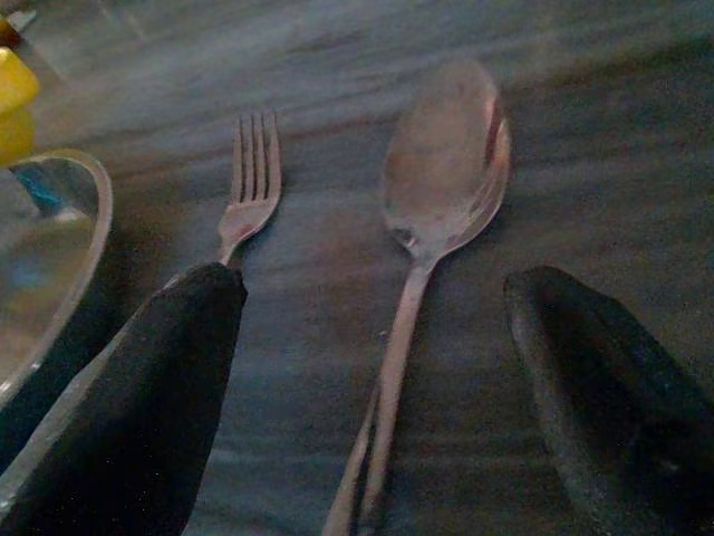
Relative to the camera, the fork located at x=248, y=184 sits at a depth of 17.6 centimeters.
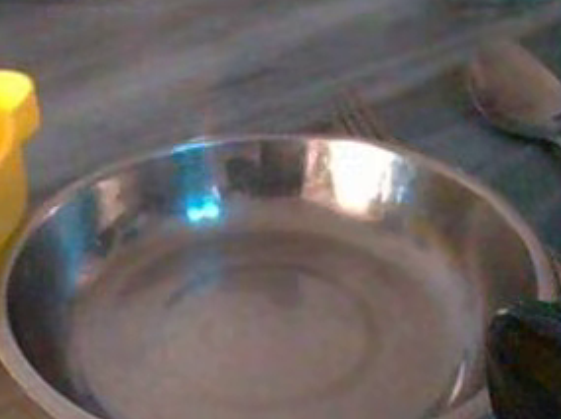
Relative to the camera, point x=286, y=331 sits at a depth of 25.0 centimeters.
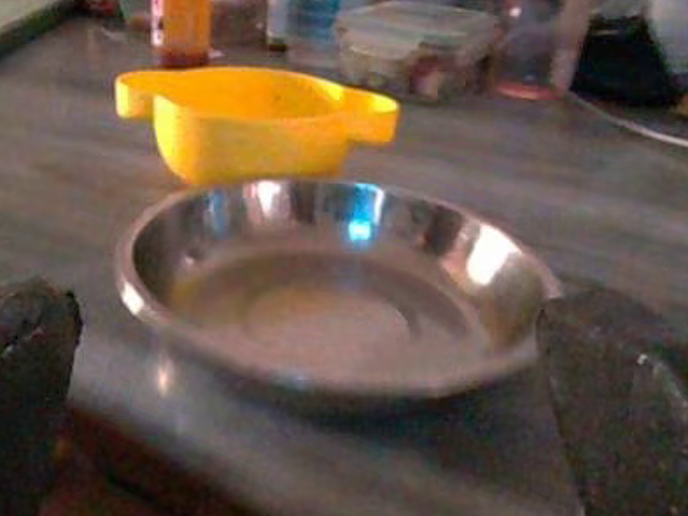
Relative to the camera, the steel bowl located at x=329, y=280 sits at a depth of 28.9 centimeters.
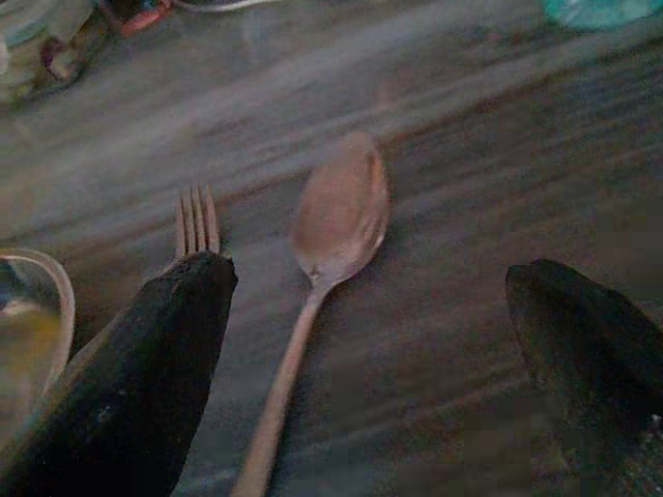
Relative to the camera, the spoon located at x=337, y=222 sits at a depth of 17.1 centimeters.
